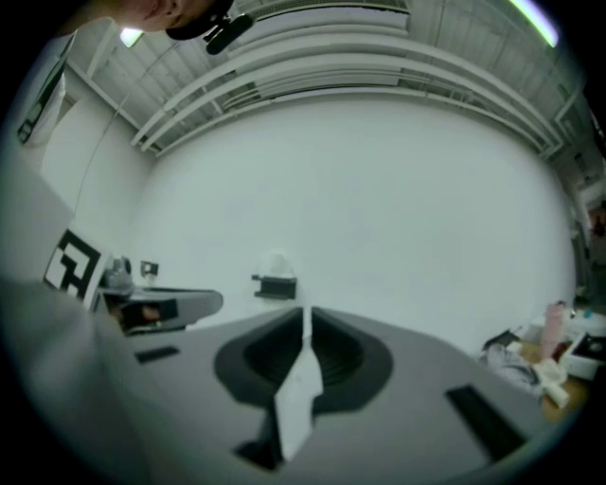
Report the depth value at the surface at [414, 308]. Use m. 0.474 meters
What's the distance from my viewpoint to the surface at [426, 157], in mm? 624 millimeters
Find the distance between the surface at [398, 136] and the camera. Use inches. 27.3 inches
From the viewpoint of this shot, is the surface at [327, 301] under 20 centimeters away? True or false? False
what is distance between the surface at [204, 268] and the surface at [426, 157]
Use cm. 145.2 centimeters
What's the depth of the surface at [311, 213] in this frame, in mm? 665 millimeters
